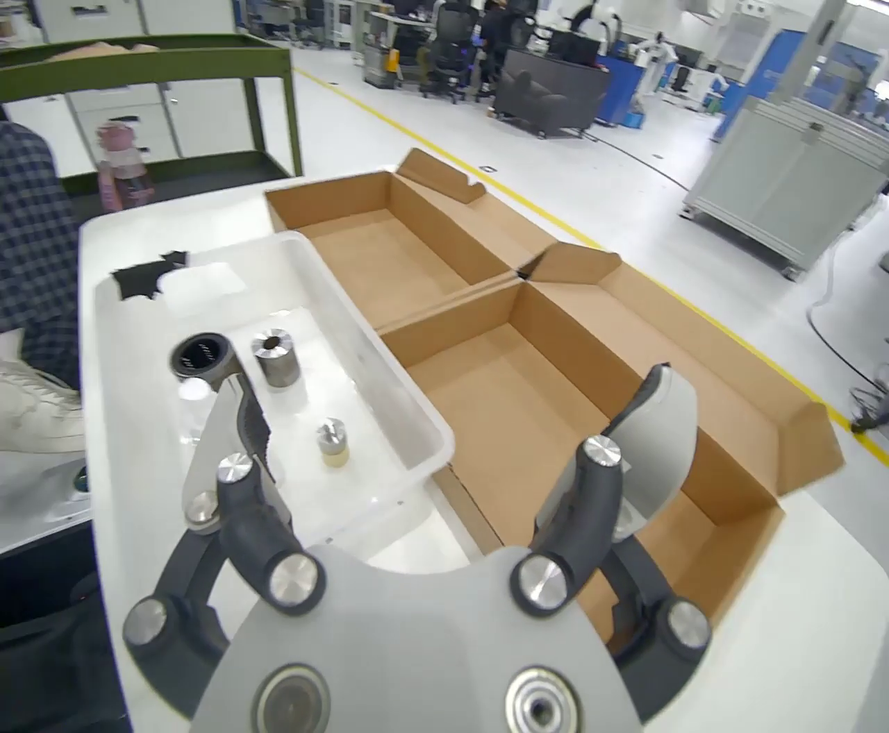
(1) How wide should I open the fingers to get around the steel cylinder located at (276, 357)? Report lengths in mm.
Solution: Approx. 33 millimetres
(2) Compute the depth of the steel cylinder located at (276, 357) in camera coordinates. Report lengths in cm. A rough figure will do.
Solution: Approx. 32 centimetres
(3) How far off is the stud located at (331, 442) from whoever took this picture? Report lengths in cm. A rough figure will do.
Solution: Approx. 28 centimetres
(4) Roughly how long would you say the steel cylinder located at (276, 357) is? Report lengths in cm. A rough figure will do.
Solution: Approx. 6 centimetres
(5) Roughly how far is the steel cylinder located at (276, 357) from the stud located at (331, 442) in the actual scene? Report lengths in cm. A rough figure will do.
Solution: Approx. 10 centimetres
